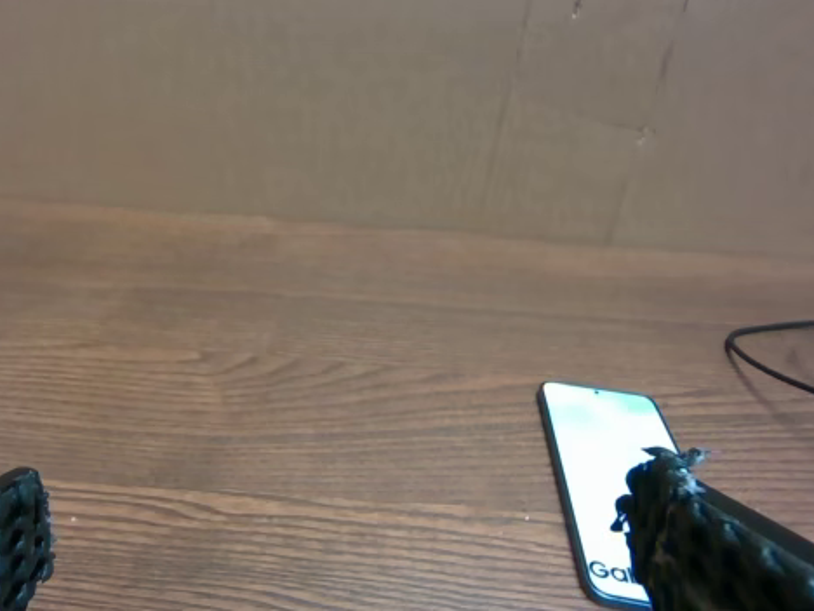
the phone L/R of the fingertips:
right
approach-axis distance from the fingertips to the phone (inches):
8.5
